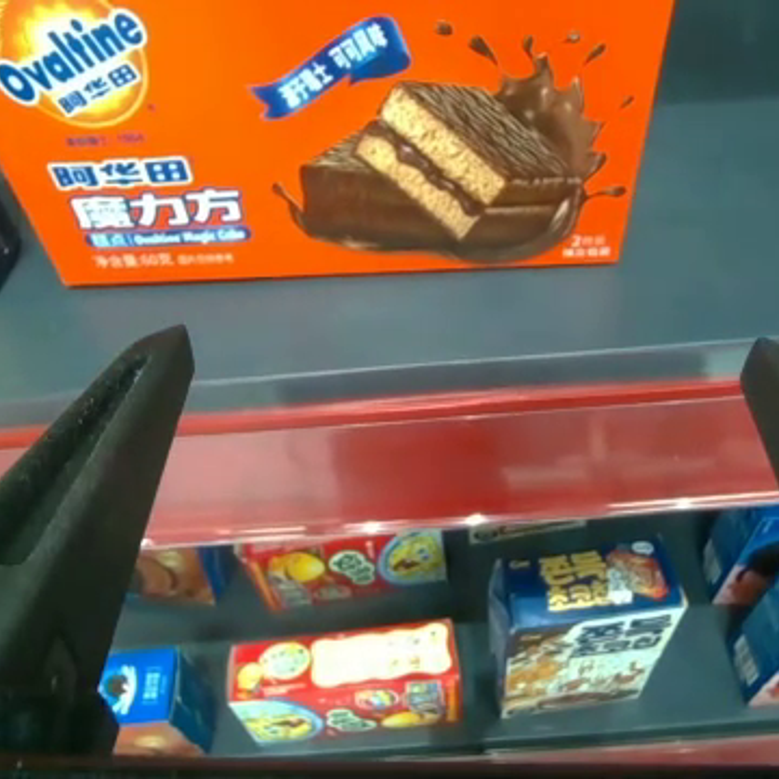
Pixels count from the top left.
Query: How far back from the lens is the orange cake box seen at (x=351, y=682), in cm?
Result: about 42.3 centimeters
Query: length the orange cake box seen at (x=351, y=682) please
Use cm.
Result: about 13.6 centimeters
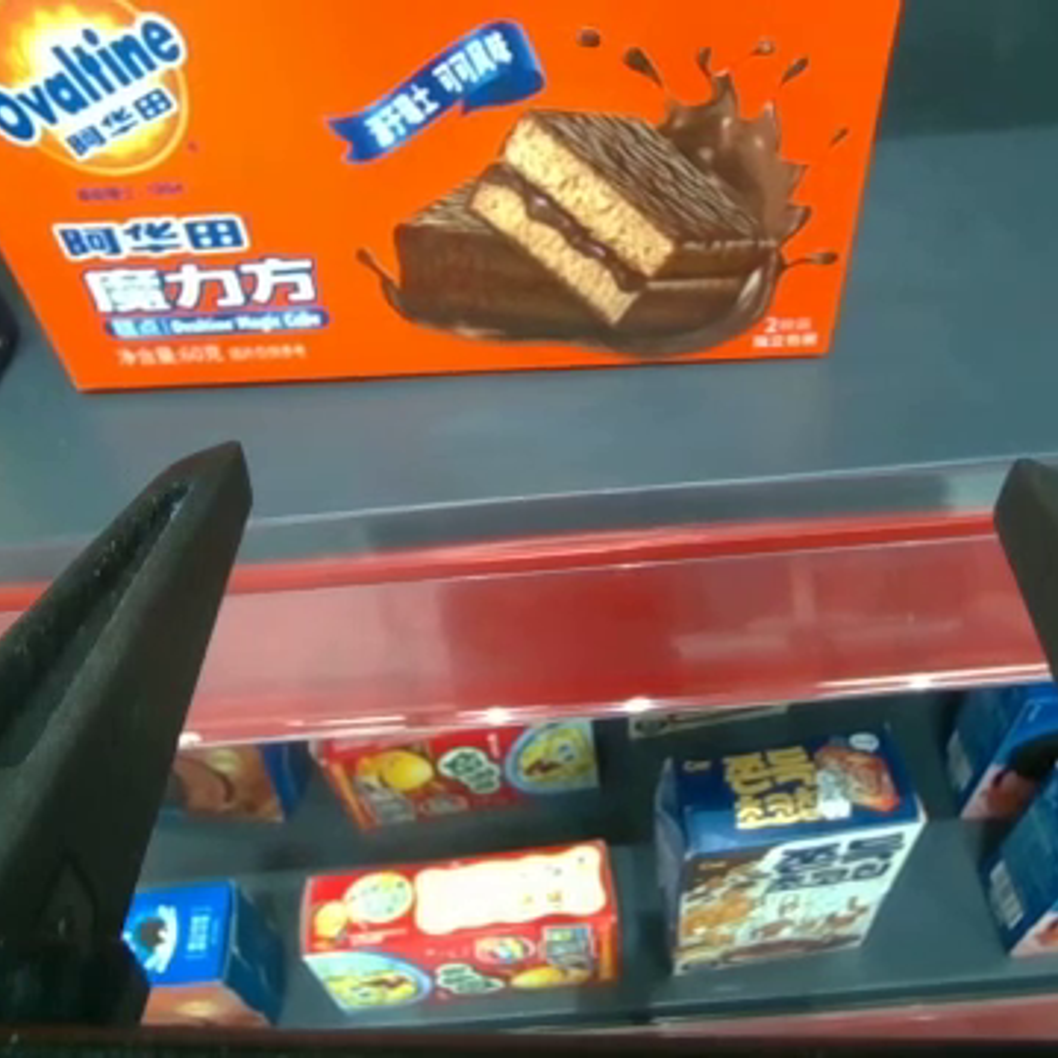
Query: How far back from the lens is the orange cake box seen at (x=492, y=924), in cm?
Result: about 42.3 centimeters
